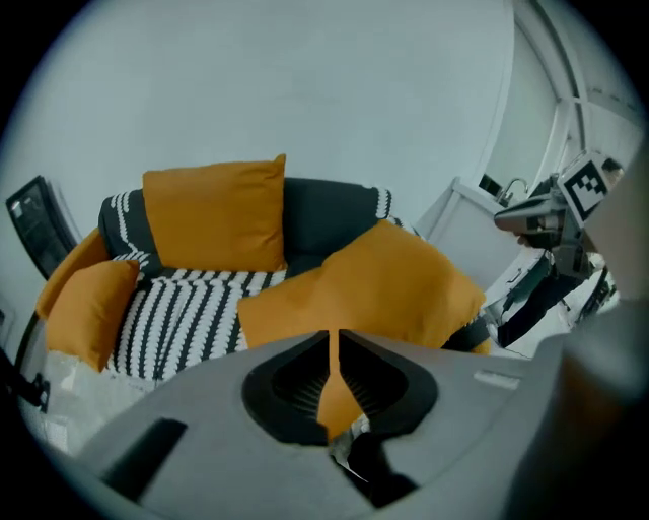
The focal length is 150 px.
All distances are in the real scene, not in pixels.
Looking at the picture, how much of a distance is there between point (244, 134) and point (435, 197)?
2.983ft

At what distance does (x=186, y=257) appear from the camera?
41.6cm

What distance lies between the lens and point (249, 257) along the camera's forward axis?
1.505ft

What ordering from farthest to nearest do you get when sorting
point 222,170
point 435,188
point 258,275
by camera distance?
point 435,188
point 258,275
point 222,170

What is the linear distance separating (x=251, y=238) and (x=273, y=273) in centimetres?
14.7

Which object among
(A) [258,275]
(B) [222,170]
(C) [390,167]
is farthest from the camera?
(C) [390,167]

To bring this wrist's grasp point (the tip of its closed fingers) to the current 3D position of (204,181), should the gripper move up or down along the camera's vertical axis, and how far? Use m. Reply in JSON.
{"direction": "up", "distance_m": 0.257}

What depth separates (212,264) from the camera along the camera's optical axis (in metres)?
0.451

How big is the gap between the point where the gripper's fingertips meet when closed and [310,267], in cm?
49.5

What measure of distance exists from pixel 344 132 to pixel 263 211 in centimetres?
40.7

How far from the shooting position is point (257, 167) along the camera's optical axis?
13.73 inches

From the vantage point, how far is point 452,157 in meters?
0.547

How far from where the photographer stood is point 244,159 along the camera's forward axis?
47.0cm

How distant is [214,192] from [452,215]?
3.388 ft

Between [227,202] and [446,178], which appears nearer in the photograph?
[227,202]

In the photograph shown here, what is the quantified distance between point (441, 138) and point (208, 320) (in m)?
1.104

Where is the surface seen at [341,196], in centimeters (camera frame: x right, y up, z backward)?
(4.6, 23.6, -56.7)

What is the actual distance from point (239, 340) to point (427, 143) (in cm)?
97.4

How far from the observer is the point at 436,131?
46.5 centimetres

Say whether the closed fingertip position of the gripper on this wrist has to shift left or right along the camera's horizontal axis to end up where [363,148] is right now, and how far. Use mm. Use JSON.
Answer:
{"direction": "right", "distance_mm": 124}

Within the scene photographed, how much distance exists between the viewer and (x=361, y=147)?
1.664ft

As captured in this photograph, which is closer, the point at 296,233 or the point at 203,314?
the point at 203,314

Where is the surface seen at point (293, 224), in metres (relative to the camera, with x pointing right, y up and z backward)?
(-0.137, 0.126, -0.574)

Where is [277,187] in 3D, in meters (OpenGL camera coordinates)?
(-0.148, 0.201, -0.404)

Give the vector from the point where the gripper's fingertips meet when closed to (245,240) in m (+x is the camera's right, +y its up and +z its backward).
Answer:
(-0.258, 0.106, -0.317)

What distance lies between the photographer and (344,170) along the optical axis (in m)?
0.560

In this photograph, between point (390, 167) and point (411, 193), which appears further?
point (411, 193)
